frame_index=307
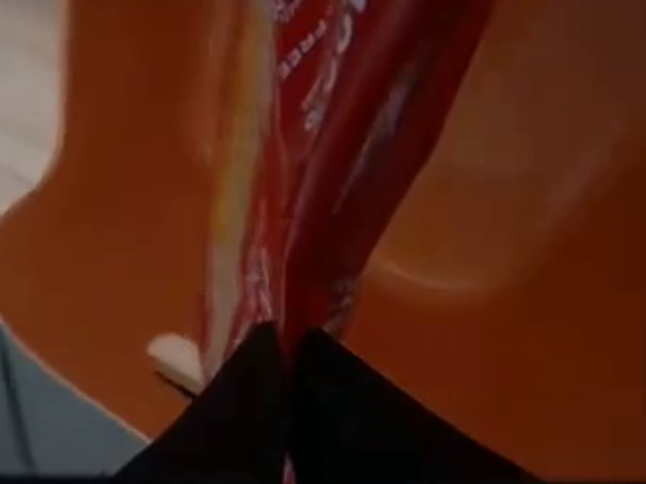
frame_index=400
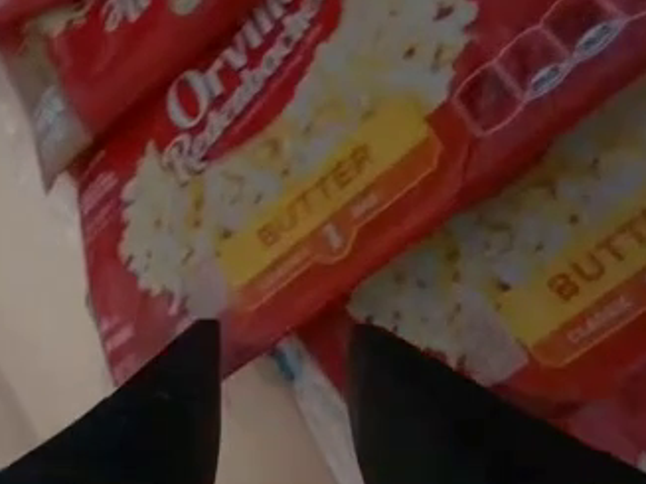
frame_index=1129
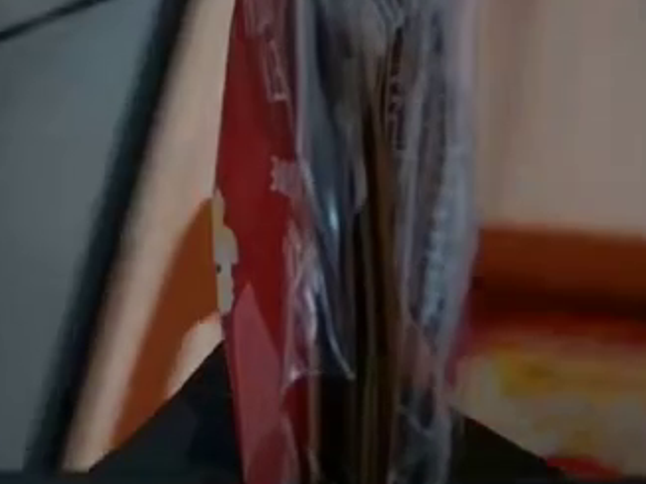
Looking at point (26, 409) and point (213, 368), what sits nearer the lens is point (213, 368).
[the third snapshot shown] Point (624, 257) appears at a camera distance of 21.2 cm.
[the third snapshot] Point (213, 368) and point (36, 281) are 211.0 cm apart.
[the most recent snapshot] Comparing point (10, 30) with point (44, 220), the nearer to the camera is point (44, 220).
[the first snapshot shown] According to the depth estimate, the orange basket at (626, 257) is 21.5 cm from the camera.
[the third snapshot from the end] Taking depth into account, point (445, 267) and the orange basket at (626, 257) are 7.6 cm apart.
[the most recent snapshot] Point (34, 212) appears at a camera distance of 214.7 cm.
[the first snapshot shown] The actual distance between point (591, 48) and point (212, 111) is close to 13.6 cm.
